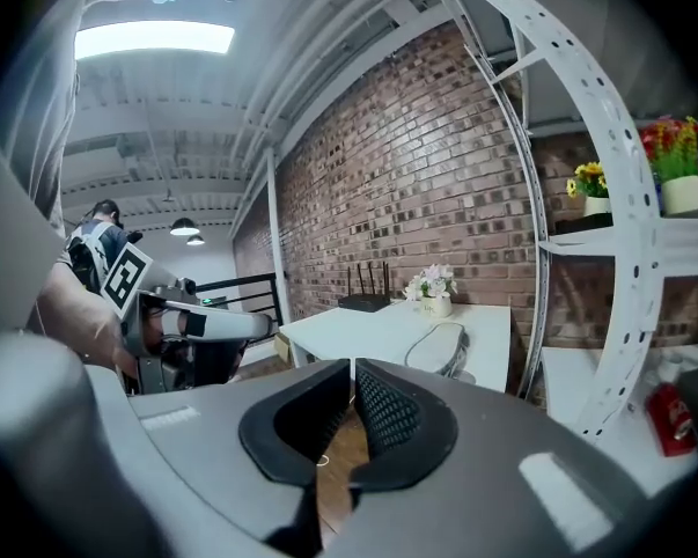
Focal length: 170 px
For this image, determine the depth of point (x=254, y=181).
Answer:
About 2.36m
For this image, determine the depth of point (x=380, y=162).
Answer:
About 0.90m
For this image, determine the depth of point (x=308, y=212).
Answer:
About 1.54m
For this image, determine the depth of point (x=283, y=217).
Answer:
About 1.99m
